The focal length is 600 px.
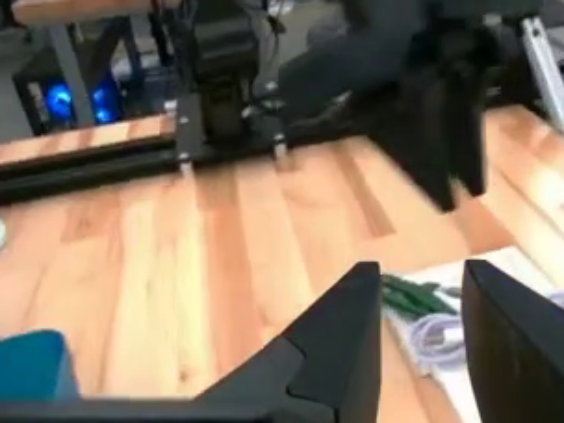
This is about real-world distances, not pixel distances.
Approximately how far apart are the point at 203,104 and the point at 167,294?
10.08 inches

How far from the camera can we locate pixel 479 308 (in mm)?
87

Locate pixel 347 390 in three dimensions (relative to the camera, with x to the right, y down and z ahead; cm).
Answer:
(0.7, 1.9, 6.3)

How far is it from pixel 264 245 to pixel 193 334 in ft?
0.384

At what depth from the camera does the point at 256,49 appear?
638 millimetres

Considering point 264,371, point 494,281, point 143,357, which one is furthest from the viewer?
point 143,357

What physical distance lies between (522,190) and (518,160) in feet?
0.199

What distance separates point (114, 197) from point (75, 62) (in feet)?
4.568

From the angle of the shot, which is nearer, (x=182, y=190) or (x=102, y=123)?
(x=182, y=190)

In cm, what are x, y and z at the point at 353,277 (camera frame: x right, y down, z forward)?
(1.2, 1.1, 9.8)

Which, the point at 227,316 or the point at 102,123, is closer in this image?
the point at 227,316

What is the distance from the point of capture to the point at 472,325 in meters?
0.092

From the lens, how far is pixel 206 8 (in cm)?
61.0

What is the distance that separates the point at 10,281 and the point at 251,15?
338mm

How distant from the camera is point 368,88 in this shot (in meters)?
0.276

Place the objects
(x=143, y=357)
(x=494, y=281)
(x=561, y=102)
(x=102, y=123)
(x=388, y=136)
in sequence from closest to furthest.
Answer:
(x=494, y=281) → (x=388, y=136) → (x=143, y=357) → (x=561, y=102) → (x=102, y=123)

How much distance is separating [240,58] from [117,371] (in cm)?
33.9

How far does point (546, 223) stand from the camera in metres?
0.507

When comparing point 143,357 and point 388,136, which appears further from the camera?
point 143,357

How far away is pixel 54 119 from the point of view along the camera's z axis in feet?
8.127

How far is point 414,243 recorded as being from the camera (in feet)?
1.695

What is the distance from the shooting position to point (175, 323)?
48.3 cm

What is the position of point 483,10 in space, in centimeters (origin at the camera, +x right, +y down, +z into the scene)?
(10.6, -10.7, 30.3)
